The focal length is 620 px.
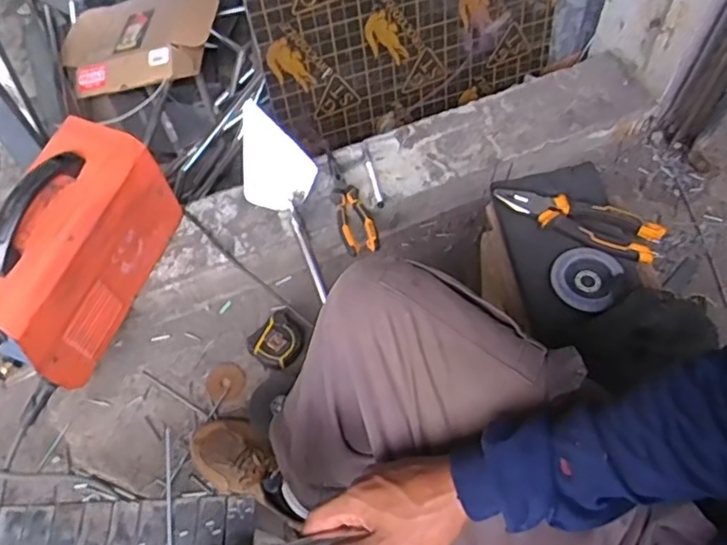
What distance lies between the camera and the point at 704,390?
0.42m

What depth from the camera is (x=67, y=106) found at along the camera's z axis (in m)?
1.39

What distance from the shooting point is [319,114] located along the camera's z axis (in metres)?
1.13

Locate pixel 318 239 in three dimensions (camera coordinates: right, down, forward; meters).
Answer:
(-0.076, -0.054, 1.032)

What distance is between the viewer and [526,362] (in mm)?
525

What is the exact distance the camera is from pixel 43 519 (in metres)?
0.55

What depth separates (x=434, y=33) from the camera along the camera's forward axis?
3.577ft

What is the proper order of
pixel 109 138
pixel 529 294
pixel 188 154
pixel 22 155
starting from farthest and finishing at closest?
pixel 188 154
pixel 22 155
pixel 109 138
pixel 529 294

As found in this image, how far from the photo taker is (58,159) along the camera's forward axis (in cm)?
82.2

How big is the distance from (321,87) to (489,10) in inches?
12.95

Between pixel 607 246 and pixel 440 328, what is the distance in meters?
0.31

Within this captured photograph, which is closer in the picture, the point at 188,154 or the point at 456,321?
the point at 456,321

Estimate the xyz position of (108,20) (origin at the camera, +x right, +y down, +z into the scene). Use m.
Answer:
(-0.614, -0.605, 1.491)

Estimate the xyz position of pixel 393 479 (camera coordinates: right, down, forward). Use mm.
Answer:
(22, 154, 462)

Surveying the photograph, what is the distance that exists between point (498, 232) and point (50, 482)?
0.77 m

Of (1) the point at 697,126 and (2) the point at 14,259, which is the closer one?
(2) the point at 14,259

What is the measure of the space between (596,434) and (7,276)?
0.70m

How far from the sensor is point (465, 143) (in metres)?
1.09

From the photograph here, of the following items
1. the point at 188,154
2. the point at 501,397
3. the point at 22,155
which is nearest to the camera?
the point at 501,397

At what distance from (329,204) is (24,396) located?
59.9 centimetres

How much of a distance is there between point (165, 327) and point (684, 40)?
0.98m

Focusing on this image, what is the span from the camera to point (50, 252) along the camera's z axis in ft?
2.59

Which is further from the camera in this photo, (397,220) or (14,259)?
(397,220)
